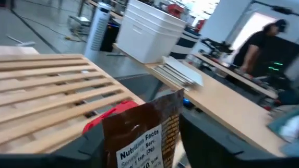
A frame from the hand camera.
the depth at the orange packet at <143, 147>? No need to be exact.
0.10 metres
